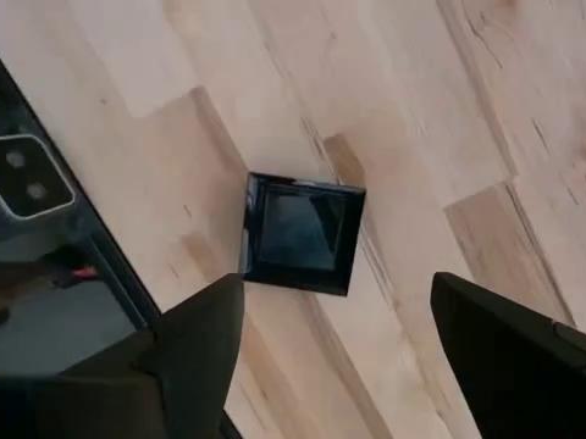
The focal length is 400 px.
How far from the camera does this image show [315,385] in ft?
0.83

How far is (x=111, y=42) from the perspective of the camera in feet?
0.71

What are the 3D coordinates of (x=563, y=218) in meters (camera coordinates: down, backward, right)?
(0.000, -0.213, 0.150)

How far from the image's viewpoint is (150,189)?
233 millimetres

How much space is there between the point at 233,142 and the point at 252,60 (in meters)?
0.04

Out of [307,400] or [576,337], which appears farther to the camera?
[307,400]

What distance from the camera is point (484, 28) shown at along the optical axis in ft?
0.64

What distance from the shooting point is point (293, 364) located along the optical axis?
0.827 ft

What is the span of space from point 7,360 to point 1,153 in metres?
0.16

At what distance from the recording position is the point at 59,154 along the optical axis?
0.762 feet

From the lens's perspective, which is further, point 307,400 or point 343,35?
point 307,400

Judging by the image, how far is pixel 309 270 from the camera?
22.3cm

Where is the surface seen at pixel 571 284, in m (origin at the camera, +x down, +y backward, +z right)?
(0.038, -0.222, 0.162)

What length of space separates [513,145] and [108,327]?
0.27m

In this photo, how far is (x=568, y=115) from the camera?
0.20 m

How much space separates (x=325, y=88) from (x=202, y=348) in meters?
0.17

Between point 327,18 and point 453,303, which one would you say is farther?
point 327,18

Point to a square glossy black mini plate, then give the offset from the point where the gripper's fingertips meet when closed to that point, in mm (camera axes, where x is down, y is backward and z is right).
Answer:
[304,232], offset (-11, -111, -8)
